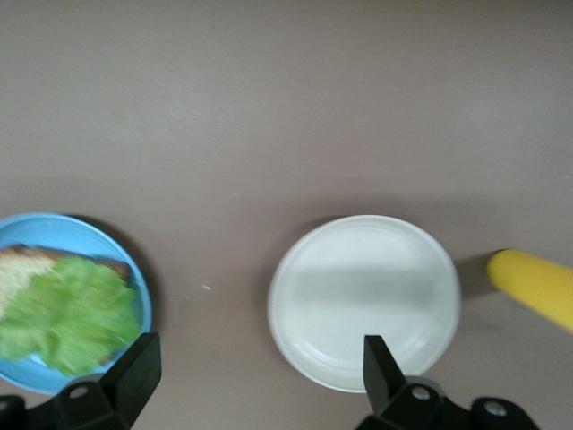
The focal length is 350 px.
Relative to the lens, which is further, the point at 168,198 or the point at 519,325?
the point at 519,325

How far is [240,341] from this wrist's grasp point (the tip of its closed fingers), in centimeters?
24.4

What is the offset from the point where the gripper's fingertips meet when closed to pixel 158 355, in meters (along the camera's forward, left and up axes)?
(-0.018, 0.045, 0.001)

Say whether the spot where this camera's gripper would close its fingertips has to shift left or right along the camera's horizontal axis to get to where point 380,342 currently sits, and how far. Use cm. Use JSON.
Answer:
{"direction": "right", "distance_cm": 4.8}

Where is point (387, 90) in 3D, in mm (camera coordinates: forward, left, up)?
(354, -101, 130)

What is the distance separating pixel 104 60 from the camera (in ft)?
1.126

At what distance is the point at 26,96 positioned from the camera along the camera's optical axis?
34.6 centimetres

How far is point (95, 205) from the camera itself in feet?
1.192

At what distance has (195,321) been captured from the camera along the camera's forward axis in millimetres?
385

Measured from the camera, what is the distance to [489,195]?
14.66 inches

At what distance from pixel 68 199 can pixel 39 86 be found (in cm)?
11.5

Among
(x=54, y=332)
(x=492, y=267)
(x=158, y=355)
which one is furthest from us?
(x=492, y=267)

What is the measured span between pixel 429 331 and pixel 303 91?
0.958 ft

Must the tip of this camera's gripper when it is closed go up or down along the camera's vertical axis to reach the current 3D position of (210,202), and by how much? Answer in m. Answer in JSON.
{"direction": "up", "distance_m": 0.074}

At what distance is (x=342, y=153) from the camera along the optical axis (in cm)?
36.2

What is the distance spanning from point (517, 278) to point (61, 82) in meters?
0.495

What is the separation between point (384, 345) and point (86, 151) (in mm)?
351

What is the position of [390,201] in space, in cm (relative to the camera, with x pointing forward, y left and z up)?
(37.0, -10.9, 1.6)

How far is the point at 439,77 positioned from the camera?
354 millimetres

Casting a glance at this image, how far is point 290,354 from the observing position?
36.5cm

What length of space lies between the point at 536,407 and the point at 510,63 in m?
0.395

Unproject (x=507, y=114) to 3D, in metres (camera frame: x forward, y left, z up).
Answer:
(0.360, -0.229, 0.107)

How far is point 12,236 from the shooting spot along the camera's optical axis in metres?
0.353

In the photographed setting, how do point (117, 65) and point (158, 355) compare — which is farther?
point (117, 65)

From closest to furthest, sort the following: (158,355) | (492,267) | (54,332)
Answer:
1. (158,355)
2. (54,332)
3. (492,267)

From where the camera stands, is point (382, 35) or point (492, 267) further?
point (492, 267)

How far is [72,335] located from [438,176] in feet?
1.343
